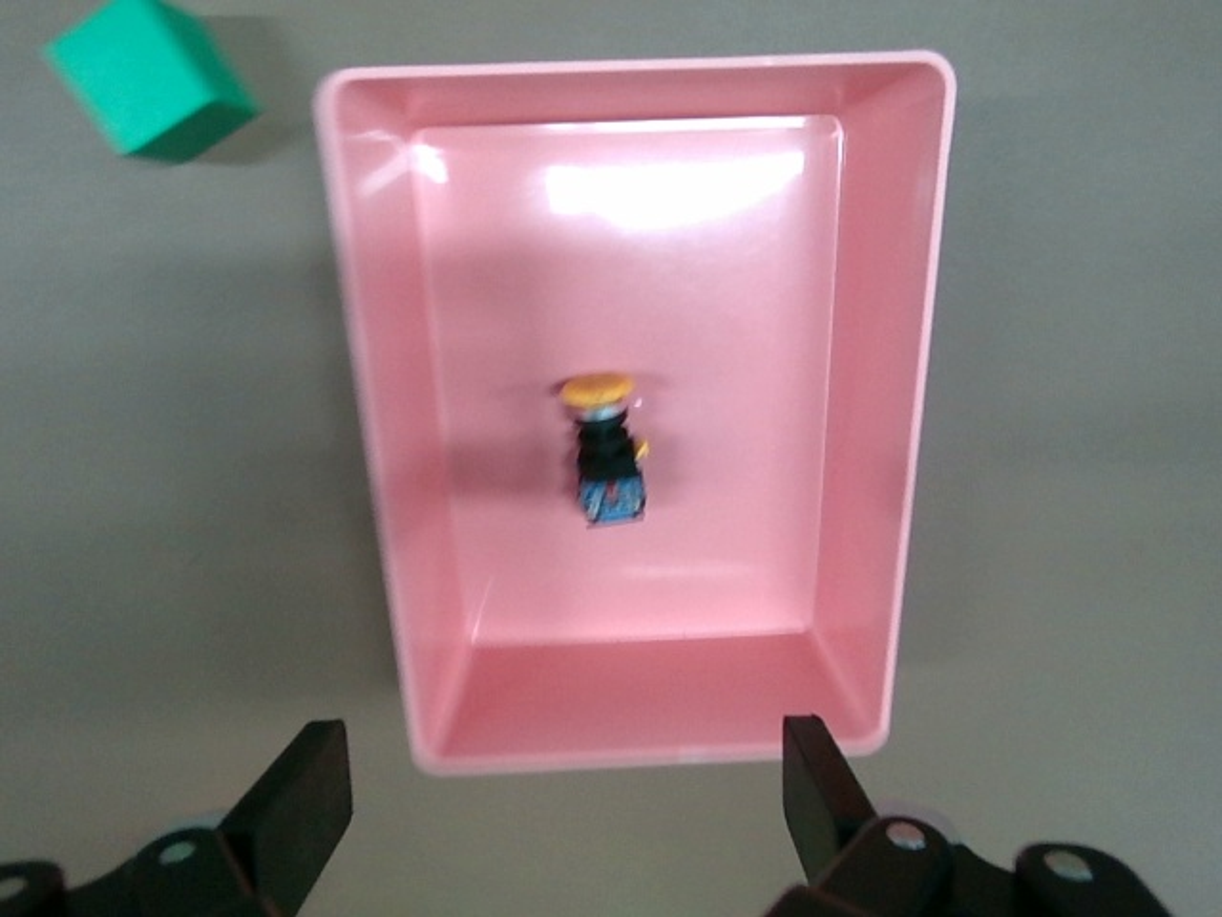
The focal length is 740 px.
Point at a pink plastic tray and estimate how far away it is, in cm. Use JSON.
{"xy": [715, 230], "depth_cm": 38.5}
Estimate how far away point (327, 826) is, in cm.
13.7
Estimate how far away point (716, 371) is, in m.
0.410
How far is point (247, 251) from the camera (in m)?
0.383
